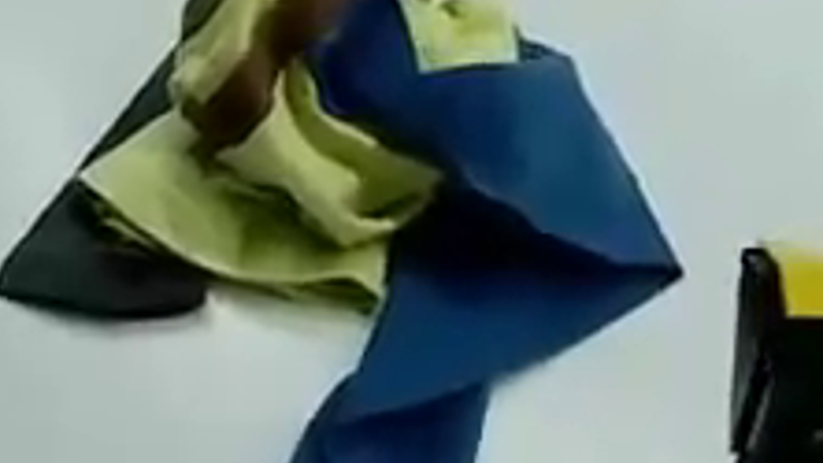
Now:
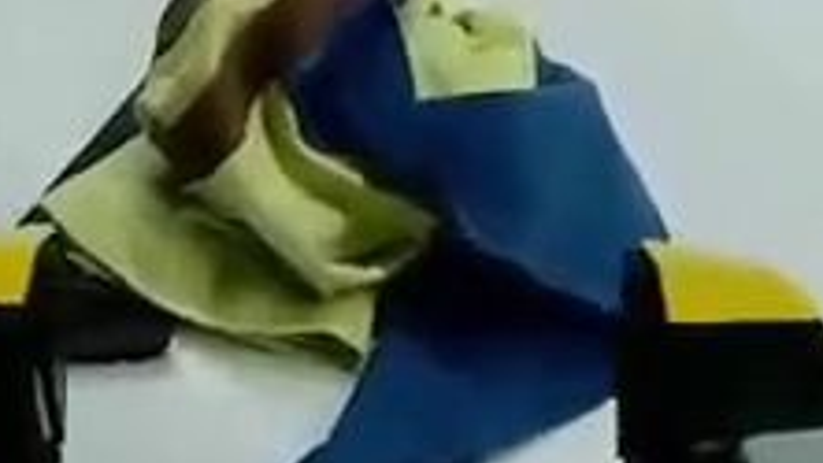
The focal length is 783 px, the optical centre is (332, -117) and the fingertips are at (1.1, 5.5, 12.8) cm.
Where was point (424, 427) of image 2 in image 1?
[439, 357]
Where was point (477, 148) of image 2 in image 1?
[473, 112]
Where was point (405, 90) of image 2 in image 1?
[410, 64]
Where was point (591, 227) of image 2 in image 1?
[575, 181]
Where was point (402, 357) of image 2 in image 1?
[415, 297]
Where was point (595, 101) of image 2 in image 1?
[571, 73]
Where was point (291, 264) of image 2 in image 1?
[315, 220]
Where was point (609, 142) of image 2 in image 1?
[586, 109]
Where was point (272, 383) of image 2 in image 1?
[299, 325]
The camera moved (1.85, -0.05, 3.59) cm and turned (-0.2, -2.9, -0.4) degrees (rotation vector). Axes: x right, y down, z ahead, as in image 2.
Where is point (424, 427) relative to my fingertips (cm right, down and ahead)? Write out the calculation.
In image 1: (439, 357)
Lens distortion: too large to triangulate
Depth ≈ 17.8 cm
Right of the camera ≈ 2.5 cm
Down from the camera ≈ 15.1 cm
Offset = (right, down, depth) − fingertips = (2.5, 15.1, 17.8) − (1.1, 5.5, 12.8) = (1.4, 9.6, 5.0) cm
Is that point where the fingertips would close? no
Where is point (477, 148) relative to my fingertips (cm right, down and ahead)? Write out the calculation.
In image 1: (473, 112)
Lens distortion: small
Corrected for the turn = (473, 112) rotated by (0.2, 2.9, 0.4) degrees = (513, 113)
Shift in x = 513 − 477 = 36 px
Pixels from centre = 513 − 332 = 181 px
Depth = (focal length × move right − pixels from centre × move ahead) / shift = (783 × 1.85 − 181 × 3.59) / 36 = (1448.55 − 649.79) / 36 = 798.76 / 36 = 22.2 cm
Right of the camera ≈ 4.3 cm
Down from the camera ≈ 7.9 cm
Offset = (right, down, depth) − fingertips = (4.3, 7.9, 22.2) − (1.1, 5.5, 12.8) = (3.2, 2.4, 9.4) cm
Is that point where the fingertips would close? no
